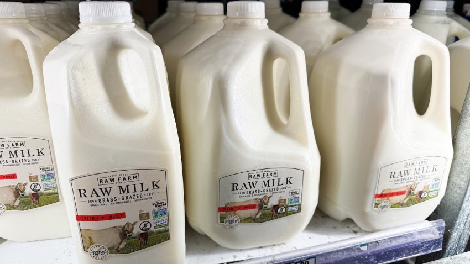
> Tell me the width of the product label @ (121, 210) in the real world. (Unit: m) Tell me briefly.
About 0.089 meters.
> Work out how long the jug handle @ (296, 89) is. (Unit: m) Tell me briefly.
0.101 meters or so.
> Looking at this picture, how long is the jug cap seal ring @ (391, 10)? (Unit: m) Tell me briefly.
Roughly 0.039 meters at its longest.
